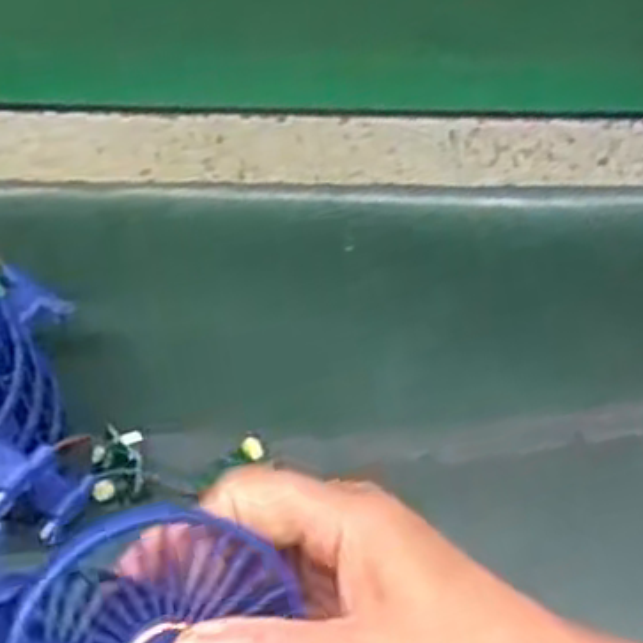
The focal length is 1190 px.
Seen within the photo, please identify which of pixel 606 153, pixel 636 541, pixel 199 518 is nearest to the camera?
pixel 199 518

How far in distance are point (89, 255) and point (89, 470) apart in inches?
3.98

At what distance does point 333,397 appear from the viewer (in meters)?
0.493

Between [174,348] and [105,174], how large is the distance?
88 millimetres

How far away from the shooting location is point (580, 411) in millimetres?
488

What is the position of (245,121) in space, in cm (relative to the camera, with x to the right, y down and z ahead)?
(-3.3, -8.9, 55.7)

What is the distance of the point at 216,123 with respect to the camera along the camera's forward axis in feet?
1.822

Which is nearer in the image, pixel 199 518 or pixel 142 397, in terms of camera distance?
pixel 199 518

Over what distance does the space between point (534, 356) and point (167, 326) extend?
0.155 meters

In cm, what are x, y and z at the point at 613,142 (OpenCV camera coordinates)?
(13.2, -8.0, 53.9)

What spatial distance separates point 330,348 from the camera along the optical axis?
0.501 metres

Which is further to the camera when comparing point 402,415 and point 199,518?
point 402,415

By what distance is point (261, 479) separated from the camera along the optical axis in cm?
36.2

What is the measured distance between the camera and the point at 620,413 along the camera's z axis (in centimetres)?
48.7

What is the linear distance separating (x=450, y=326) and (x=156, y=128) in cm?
16.4

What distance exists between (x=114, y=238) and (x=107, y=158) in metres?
0.040

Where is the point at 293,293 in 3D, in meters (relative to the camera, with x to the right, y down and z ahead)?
(-0.011, -0.011, 0.512)

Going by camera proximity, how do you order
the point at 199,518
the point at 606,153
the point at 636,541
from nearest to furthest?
the point at 199,518 → the point at 636,541 → the point at 606,153

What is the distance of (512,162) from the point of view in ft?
1.745

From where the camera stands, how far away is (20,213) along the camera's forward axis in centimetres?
53.3

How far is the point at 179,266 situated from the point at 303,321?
0.060 metres

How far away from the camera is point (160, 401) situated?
1.656 feet
